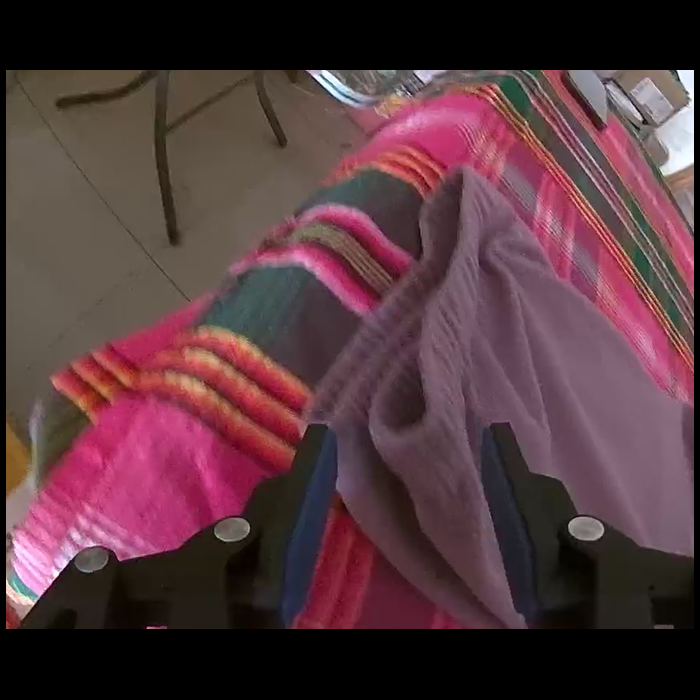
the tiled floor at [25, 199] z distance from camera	705 mm
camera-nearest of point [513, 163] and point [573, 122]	point [513, 163]
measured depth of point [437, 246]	190 mm
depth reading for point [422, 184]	219 mm
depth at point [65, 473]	116 mm
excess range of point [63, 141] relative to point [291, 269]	594 mm
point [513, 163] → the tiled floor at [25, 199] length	839 mm
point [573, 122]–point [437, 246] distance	307 mm
